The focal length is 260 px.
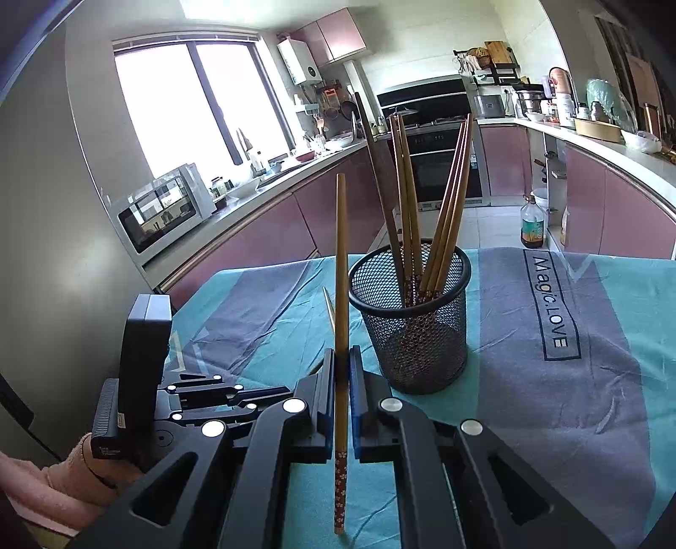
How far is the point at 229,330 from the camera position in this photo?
1.226ft

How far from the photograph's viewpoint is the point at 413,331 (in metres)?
0.16

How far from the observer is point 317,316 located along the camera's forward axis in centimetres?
33.4

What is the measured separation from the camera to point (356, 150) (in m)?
1.76

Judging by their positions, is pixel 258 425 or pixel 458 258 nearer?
pixel 258 425

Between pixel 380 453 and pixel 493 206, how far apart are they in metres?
2.50

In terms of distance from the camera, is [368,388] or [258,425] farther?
[368,388]

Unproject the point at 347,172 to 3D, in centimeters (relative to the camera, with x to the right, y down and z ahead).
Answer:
(4.6, -80.2, 160.9)

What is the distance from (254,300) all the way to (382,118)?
2.69 metres

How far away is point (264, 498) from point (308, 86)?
2969mm

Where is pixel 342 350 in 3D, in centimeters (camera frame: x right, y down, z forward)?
(0.1, 2.8, 12.2)

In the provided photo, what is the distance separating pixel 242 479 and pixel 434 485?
1.90 inches

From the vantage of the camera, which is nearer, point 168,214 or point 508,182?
point 168,214

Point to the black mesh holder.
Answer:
(416, 338)

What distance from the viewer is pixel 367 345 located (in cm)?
26.9

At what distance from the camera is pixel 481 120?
1.55 m

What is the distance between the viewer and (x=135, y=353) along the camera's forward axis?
10.9cm

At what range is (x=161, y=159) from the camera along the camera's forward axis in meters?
1.11

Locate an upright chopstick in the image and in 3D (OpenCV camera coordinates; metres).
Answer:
(341, 261), at (0.000, -0.016, 0.130)
